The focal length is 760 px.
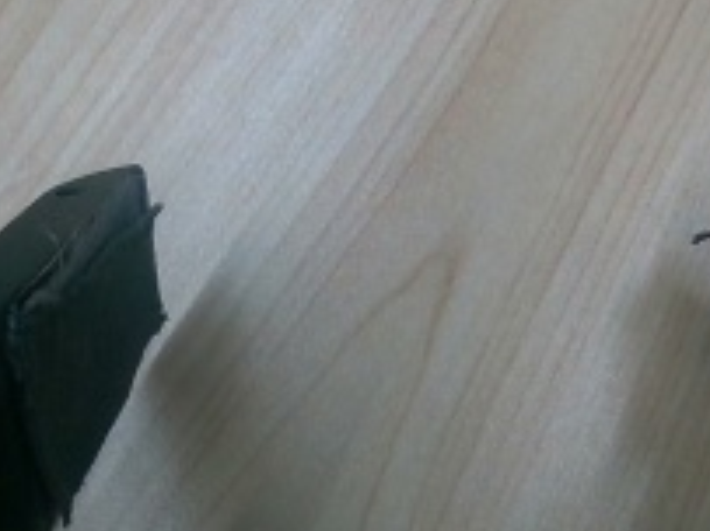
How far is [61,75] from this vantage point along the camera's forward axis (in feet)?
0.412

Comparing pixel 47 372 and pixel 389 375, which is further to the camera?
pixel 389 375

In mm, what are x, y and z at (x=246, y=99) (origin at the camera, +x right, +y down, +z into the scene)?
(-17, -27, 121)

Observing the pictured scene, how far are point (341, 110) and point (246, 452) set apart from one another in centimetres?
5.3

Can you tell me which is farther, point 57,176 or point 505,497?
point 57,176

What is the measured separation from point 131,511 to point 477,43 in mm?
86

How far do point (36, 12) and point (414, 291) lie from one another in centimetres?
8.2

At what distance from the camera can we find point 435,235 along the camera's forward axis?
110 millimetres

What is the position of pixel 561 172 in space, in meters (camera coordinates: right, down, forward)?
(0.031, -0.014, 0.112)

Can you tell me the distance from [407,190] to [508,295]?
2.2cm

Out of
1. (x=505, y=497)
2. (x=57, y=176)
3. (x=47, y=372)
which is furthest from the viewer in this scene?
(x=57, y=176)

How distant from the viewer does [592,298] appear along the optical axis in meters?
0.106

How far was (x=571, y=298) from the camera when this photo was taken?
0.106 m

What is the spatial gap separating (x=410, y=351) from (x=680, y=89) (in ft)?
0.195

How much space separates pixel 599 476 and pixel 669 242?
0.035m

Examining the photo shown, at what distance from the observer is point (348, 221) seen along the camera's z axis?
0.112 meters

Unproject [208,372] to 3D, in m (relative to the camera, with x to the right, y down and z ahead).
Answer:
(-0.020, 0.015, 0.107)

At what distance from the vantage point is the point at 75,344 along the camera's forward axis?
7.4 cm

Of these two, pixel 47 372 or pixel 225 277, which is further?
pixel 225 277

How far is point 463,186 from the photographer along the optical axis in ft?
0.370

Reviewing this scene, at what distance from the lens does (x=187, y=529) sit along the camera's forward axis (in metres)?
0.100

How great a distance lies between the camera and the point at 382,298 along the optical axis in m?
0.108

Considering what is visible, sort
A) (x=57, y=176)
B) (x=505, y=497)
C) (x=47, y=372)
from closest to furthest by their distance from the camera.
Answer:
(x=47, y=372), (x=505, y=497), (x=57, y=176)
